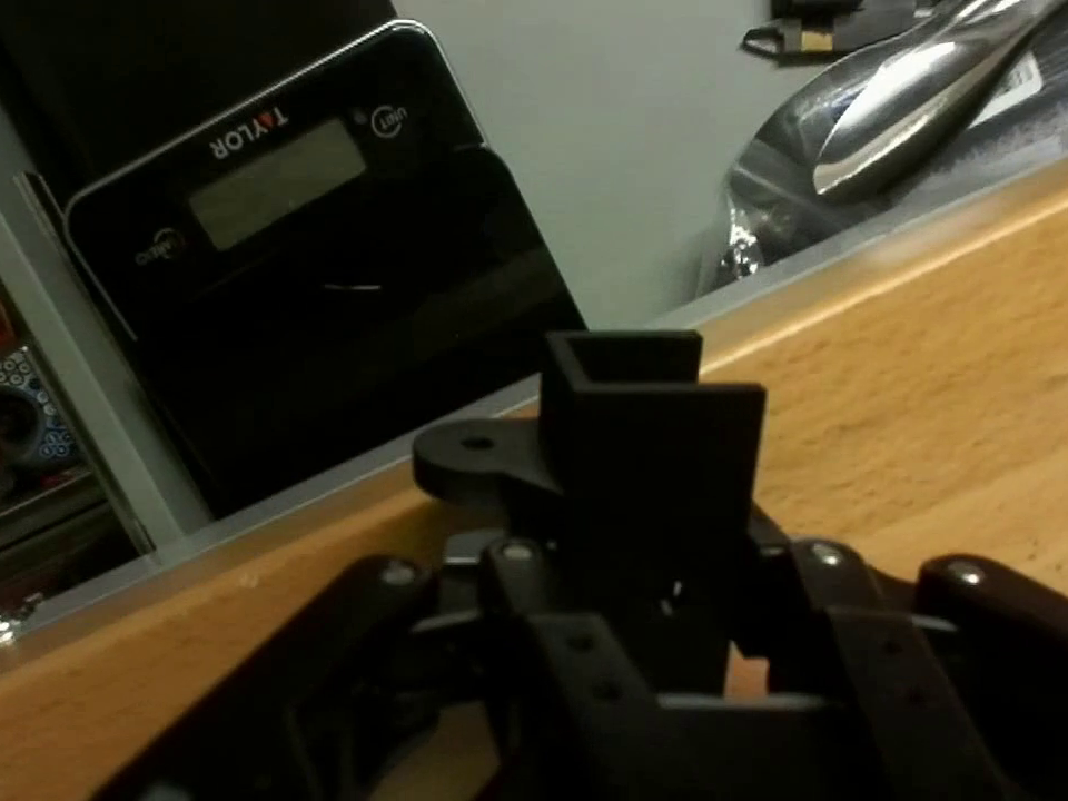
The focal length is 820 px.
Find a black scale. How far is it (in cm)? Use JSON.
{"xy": [312, 248], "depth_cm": 29.2}
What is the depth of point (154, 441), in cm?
30.2
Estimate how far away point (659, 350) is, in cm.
15.2
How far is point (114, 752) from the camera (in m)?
0.203
